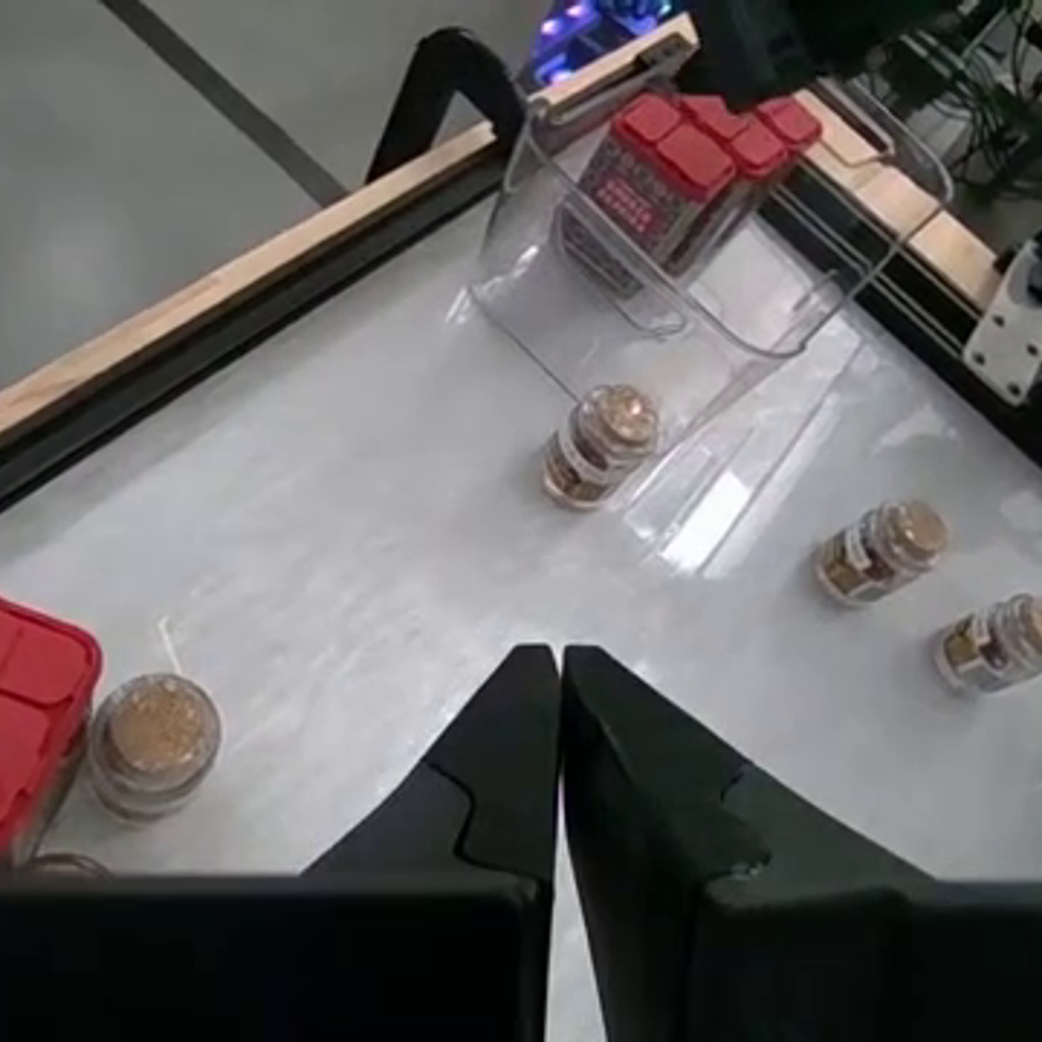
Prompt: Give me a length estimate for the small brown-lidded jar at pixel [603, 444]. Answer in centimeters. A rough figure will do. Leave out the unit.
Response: 7

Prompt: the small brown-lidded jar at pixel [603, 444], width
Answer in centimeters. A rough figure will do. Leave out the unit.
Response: 4

